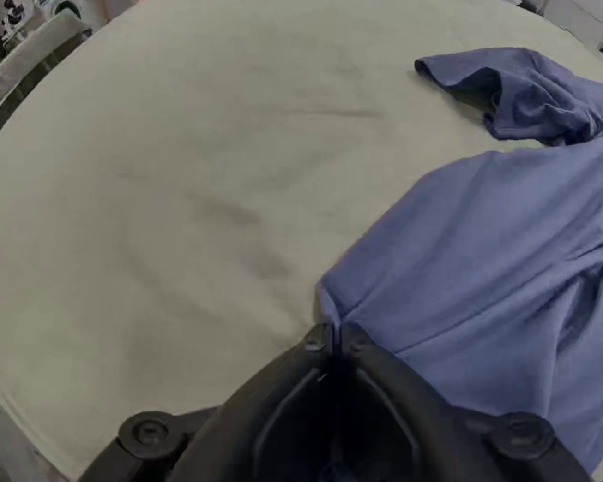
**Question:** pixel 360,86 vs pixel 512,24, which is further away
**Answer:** pixel 512,24

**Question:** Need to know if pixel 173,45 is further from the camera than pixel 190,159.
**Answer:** yes

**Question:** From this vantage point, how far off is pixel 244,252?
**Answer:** 13.8 cm

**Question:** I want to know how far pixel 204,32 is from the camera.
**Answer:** 27.5 cm

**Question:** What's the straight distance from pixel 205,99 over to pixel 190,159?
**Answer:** 7.1 cm

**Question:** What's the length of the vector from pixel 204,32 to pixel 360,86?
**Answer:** 26.8 cm

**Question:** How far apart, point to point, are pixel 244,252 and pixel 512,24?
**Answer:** 68.1 cm

